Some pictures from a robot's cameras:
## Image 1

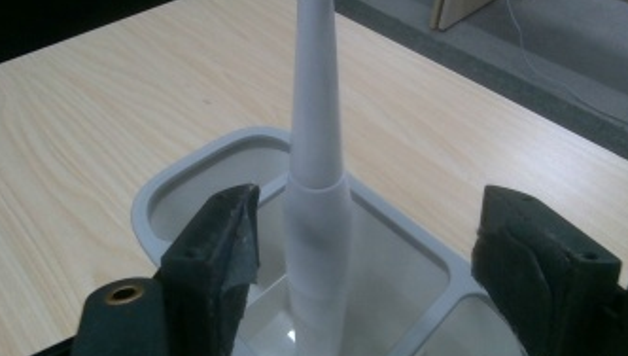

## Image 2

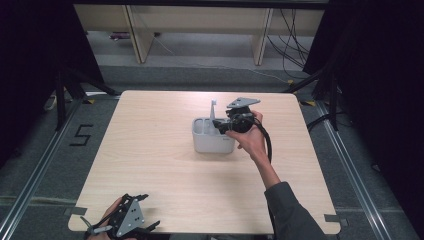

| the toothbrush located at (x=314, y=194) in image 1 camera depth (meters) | 0.117 |
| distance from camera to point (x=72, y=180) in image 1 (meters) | 0.310 |
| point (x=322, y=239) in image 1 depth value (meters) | 0.128 |
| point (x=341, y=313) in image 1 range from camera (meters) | 0.171 |
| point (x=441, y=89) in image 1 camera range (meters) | 0.381 |
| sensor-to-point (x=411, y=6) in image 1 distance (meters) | 1.658 |
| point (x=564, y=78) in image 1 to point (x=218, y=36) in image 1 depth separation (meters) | 0.916 |
